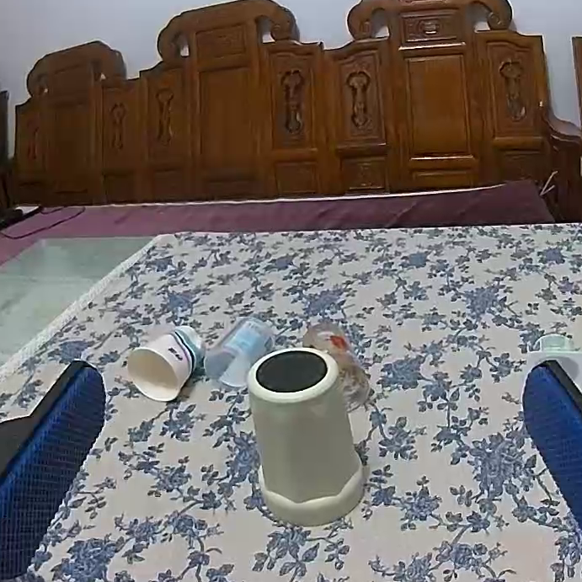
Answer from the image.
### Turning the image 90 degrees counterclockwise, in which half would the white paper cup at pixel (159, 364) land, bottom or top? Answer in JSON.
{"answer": "bottom"}

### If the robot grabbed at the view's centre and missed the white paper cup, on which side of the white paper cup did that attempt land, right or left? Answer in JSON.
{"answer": "right"}

